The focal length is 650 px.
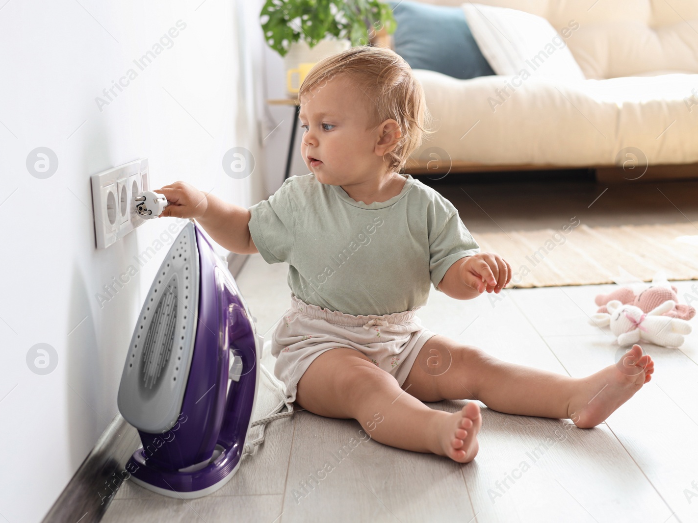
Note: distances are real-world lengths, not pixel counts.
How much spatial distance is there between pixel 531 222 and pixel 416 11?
975 millimetres

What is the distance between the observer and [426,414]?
77cm

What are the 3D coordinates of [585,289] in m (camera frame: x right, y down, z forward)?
(0.52, 0.06, 1.44)

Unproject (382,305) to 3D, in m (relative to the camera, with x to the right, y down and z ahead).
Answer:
(0.05, 0.06, 0.92)

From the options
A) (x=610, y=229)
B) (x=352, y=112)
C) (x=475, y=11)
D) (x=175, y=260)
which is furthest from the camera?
(x=475, y=11)

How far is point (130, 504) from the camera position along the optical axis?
70 centimetres

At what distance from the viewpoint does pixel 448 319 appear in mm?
1276

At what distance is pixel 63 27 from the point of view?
63 centimetres

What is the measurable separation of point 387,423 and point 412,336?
0.19 metres

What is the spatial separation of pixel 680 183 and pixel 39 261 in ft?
8.70

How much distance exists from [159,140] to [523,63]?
5.49 feet

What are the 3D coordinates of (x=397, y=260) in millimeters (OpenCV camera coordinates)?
(67, -2, 911)

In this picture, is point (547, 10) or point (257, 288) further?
point (547, 10)

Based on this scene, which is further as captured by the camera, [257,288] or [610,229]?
[610,229]

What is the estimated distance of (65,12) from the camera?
0.63m

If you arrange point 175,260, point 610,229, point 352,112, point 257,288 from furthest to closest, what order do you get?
point 610,229
point 257,288
point 352,112
point 175,260

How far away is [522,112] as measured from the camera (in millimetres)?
2048

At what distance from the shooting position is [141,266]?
0.87 metres

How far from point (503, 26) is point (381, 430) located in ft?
6.35

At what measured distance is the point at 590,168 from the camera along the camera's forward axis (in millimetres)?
2809

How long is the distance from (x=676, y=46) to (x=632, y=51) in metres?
0.18

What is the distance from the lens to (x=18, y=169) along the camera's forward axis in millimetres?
536

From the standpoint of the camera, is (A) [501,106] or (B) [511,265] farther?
(A) [501,106]
